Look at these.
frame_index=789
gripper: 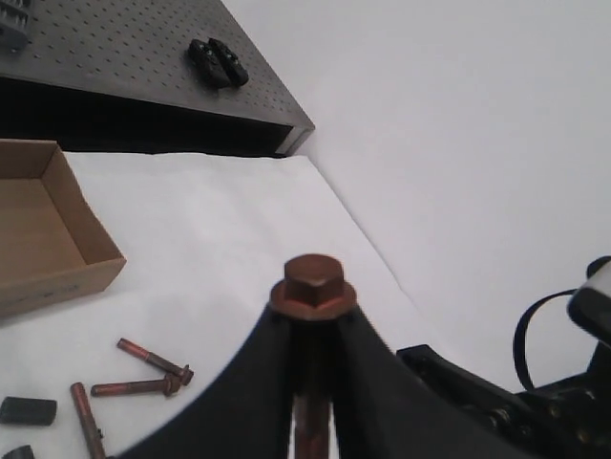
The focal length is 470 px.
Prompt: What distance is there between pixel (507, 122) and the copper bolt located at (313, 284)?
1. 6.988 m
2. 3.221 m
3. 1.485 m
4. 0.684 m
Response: 4. 0.684 m

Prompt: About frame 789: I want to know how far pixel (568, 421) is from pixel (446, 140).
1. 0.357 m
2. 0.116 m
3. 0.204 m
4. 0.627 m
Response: 4. 0.627 m

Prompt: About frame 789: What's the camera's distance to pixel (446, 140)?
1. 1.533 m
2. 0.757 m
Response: 2. 0.757 m

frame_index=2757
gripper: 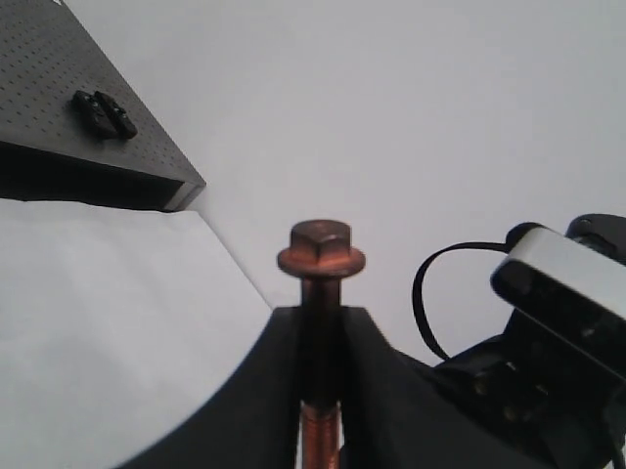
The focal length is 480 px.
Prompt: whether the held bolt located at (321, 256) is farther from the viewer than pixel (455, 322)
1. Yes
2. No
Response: 2. No

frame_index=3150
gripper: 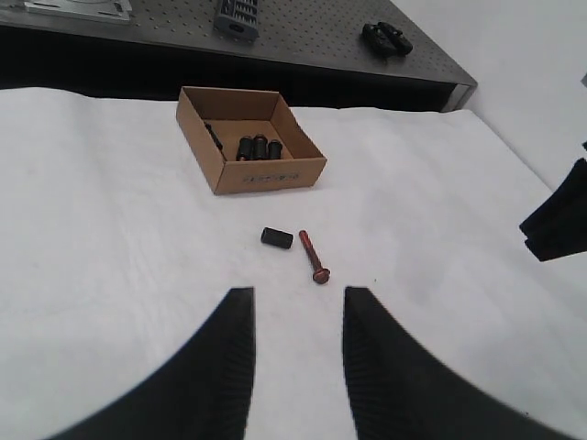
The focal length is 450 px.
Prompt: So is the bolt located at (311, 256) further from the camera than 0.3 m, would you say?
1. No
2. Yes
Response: 2. Yes

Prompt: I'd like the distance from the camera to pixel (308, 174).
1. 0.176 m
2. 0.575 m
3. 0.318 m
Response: 2. 0.575 m

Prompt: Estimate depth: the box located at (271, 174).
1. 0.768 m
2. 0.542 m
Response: 2. 0.542 m

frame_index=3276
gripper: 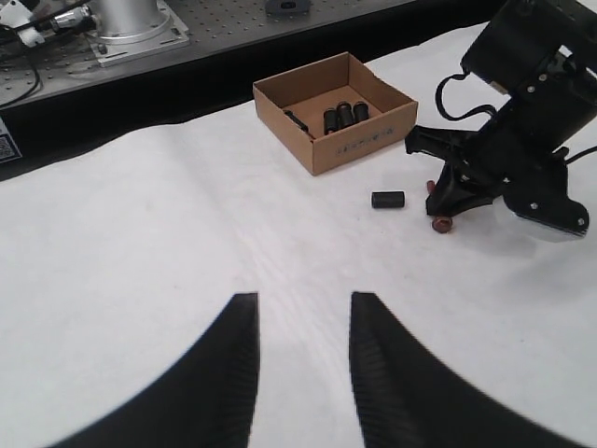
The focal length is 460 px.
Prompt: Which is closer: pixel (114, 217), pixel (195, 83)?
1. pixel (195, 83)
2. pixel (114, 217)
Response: 2. pixel (114, 217)

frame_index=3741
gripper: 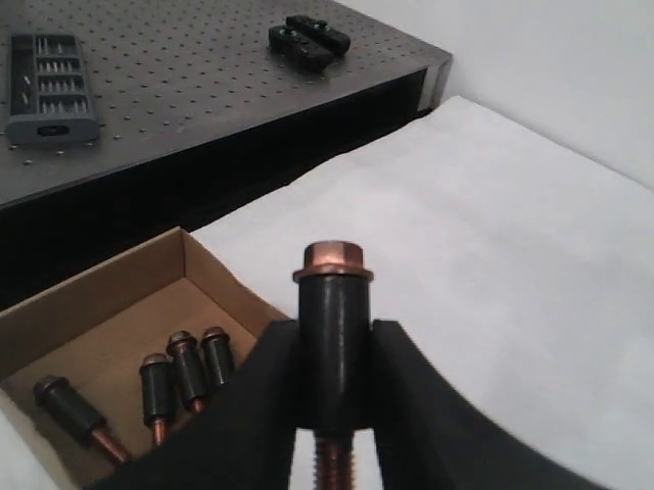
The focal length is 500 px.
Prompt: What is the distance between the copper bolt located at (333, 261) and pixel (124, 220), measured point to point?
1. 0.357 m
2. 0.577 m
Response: 1. 0.357 m

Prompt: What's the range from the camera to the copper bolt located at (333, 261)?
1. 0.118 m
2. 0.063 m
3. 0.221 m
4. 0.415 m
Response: 1. 0.118 m

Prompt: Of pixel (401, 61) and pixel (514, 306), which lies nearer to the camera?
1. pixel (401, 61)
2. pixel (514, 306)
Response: 2. pixel (514, 306)

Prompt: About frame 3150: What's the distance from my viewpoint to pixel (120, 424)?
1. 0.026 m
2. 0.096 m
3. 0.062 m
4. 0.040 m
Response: 3. 0.062 m

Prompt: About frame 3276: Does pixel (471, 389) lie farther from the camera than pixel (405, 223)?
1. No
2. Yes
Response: 1. No

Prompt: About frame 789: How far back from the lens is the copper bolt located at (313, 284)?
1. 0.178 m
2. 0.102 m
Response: 2. 0.102 m

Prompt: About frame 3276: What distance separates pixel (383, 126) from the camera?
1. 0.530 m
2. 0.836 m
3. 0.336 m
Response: 1. 0.530 m

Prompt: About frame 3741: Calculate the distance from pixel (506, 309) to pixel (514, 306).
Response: 0.009 m

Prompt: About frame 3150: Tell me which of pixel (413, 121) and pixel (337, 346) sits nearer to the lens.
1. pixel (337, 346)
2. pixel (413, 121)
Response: 1. pixel (337, 346)

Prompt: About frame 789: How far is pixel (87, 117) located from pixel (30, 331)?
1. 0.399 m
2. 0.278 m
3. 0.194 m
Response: 2. 0.278 m

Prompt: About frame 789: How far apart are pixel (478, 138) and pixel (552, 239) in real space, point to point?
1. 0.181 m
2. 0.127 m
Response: 1. 0.181 m

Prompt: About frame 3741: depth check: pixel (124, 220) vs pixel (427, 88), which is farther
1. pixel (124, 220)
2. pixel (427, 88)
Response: 2. pixel (427, 88)

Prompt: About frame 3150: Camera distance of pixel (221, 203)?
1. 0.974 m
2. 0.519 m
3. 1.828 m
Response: 2. 0.519 m

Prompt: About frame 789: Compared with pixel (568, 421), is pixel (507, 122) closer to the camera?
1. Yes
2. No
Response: 2. No

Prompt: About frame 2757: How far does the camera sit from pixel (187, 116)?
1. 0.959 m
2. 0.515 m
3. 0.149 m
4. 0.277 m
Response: 1. 0.959 m

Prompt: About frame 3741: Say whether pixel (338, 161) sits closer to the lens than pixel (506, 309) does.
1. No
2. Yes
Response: 1. No

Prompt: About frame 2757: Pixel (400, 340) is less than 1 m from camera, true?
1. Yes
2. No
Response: 1. Yes

